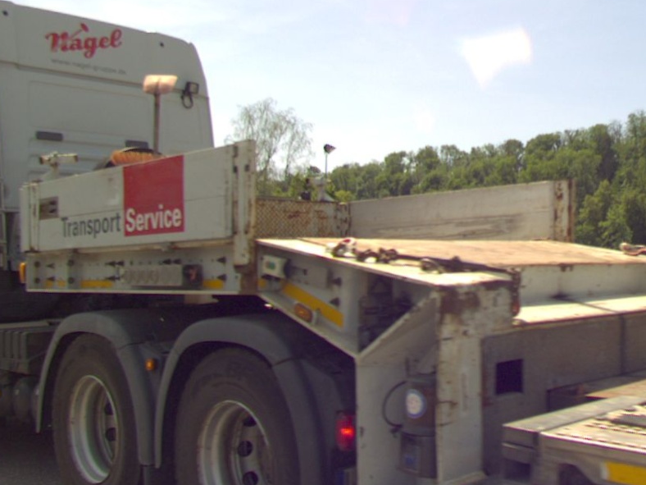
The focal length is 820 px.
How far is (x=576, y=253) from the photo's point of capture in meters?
2.40

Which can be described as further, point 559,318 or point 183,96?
point 183,96

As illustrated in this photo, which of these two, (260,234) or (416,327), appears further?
(416,327)

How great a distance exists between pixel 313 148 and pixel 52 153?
3.10 meters

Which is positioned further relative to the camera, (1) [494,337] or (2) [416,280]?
(1) [494,337]

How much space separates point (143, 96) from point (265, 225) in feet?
10.2

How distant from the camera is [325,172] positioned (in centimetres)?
320

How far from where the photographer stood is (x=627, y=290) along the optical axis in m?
2.43

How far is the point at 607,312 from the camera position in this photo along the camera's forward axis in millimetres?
2466

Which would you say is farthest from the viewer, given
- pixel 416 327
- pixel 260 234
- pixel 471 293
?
pixel 416 327

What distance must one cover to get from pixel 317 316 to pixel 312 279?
2.44ft

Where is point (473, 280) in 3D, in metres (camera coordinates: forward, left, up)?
(2.76, -0.51, -0.13)

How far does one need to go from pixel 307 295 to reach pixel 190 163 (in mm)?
2424

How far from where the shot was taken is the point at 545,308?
2543 millimetres

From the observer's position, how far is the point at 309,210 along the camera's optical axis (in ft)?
10.8

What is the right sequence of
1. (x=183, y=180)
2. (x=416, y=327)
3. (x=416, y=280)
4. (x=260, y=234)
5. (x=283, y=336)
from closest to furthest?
(x=416, y=280), (x=260, y=234), (x=416, y=327), (x=183, y=180), (x=283, y=336)

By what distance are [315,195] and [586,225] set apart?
1214 mm

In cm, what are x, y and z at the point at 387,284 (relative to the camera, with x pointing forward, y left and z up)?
(307, -24, -15)

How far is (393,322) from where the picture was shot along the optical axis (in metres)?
4.06

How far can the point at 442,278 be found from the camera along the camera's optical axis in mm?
2855

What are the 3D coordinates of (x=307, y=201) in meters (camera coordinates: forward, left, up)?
(3.30, 0.05, 0.16)

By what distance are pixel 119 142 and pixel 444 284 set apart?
384cm

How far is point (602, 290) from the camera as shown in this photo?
2.46m
